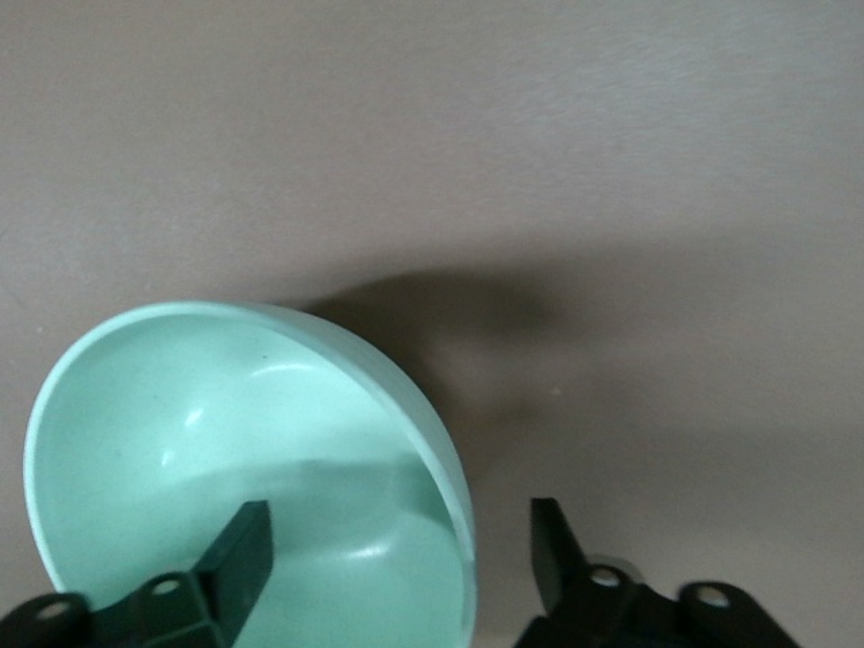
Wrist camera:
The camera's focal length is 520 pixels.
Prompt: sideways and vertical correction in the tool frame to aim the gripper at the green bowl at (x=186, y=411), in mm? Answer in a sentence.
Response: To line the gripper up with the green bowl at (x=186, y=411) in its own frame, it should move 76 mm to the left and 28 mm up.

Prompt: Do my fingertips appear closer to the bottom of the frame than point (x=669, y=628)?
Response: No.

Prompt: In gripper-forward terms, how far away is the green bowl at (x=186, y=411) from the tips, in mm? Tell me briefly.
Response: 22 mm in the pointing direction.

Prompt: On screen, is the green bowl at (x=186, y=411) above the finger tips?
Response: Yes.

